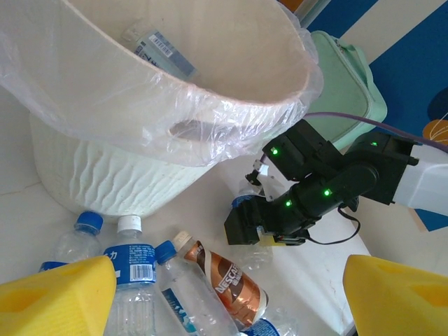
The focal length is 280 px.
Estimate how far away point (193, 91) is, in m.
0.166
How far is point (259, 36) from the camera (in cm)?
34.3
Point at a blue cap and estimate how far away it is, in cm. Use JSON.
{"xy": [89, 218], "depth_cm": 34.6}
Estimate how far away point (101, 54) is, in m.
0.156
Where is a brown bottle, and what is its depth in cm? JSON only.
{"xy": [245, 300], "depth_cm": 38.1}
